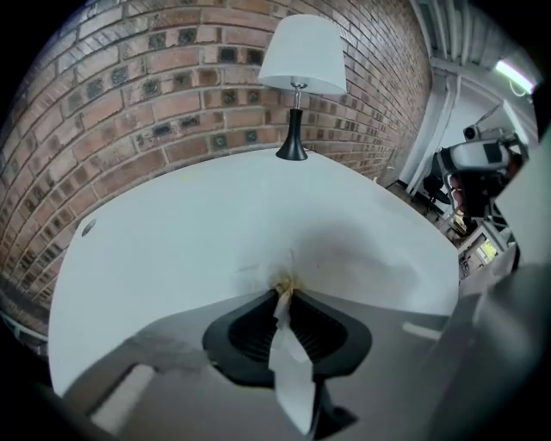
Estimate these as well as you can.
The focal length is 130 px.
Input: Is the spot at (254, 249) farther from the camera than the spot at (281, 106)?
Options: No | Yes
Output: No
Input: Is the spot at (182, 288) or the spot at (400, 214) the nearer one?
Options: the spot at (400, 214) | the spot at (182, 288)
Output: the spot at (182, 288)
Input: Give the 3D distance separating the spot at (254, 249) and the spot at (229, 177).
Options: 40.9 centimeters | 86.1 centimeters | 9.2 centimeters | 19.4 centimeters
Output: 19.4 centimeters
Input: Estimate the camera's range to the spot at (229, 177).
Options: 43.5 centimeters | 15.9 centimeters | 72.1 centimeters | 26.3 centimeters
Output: 26.3 centimeters
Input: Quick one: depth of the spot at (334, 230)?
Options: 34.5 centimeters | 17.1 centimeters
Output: 17.1 centimeters
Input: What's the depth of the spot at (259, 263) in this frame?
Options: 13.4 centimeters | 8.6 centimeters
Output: 13.4 centimeters
